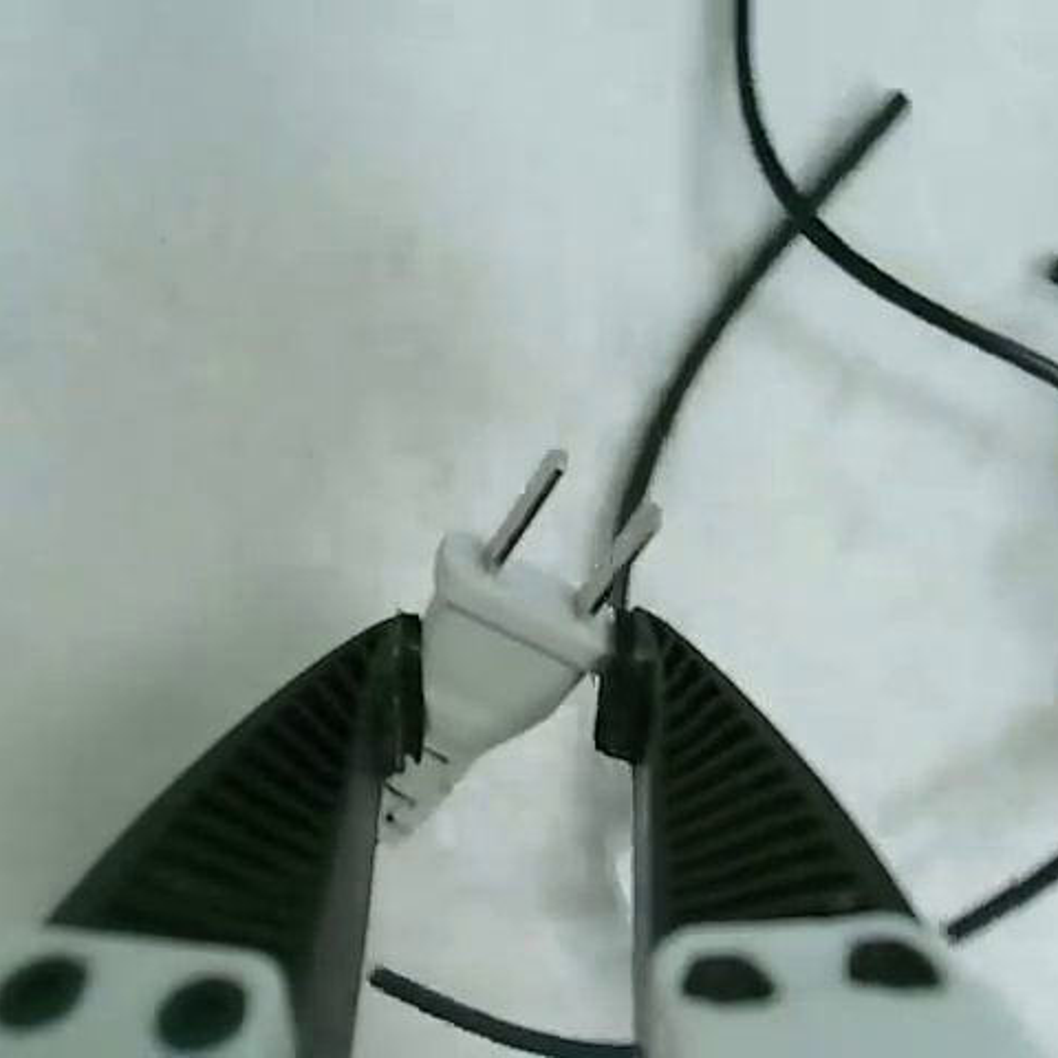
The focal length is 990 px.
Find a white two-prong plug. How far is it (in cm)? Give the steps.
Position in the image: (488, 622)
Opposite edges: (424, 627), (576, 686)
Size in the image = sqrt((576 - 424)^2 + (686 - 627)^2) = 163 px
True size: about 2.1 cm
Distance = focal length * true size / size in the image = 990 * 2.1 / 163 = 12.8 cm
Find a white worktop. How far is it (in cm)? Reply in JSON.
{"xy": [153, 265], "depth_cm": 17.8}
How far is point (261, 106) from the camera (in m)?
0.175
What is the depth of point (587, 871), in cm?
18.1
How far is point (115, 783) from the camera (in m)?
0.187
